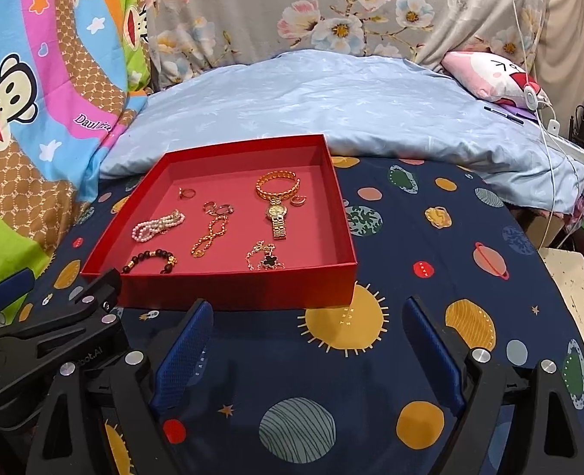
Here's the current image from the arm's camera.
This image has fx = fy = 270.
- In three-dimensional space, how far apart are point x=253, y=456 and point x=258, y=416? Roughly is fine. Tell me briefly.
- Straight-line distance, point x=253, y=456 to point x=258, y=416: 3 cm.
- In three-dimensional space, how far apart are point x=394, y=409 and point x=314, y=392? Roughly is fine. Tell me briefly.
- Straight-line distance, point x=394, y=409 to point x=314, y=392: 6 cm.
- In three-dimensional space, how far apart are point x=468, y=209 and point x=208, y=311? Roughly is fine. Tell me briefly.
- Straight-line distance, point x=468, y=209 to point x=208, y=311: 32 cm.
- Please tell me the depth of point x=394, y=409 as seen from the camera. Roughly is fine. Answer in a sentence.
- The range from the camera to point x=394, y=409 is 14 cm.
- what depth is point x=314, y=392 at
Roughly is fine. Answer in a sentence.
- The distance from the camera to point x=314, y=392 is 16 cm.
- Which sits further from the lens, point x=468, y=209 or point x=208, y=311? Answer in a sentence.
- Between point x=208, y=311 and point x=468, y=209, the object deeper in the scene is point x=468, y=209.
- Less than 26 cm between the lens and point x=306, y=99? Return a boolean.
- False
